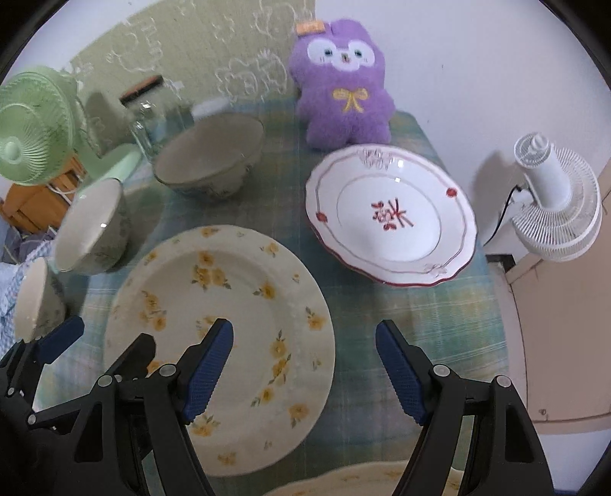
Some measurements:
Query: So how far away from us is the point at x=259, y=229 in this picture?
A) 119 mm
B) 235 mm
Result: B)
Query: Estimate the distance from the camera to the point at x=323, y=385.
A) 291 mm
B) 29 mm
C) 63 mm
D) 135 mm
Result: D)
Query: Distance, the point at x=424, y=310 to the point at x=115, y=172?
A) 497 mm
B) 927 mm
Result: A)
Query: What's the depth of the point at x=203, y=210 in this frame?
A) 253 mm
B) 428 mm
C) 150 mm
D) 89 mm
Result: A)
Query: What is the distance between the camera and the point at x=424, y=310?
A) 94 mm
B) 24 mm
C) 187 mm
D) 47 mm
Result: C)
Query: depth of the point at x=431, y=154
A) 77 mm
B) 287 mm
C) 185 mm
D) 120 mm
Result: B)
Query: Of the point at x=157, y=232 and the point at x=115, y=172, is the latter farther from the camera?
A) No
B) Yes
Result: B)
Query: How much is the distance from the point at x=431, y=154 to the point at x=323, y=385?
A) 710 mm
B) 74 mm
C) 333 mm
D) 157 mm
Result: C)
